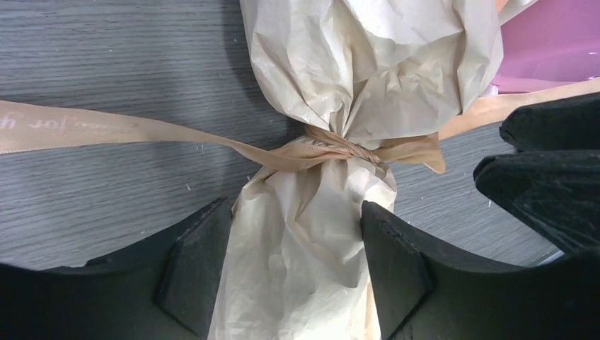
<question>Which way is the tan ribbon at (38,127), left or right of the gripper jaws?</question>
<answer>left</answer>
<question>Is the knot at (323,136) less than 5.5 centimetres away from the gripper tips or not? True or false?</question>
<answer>true</answer>
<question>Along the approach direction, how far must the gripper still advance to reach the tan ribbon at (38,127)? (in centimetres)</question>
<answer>2.0</answer>
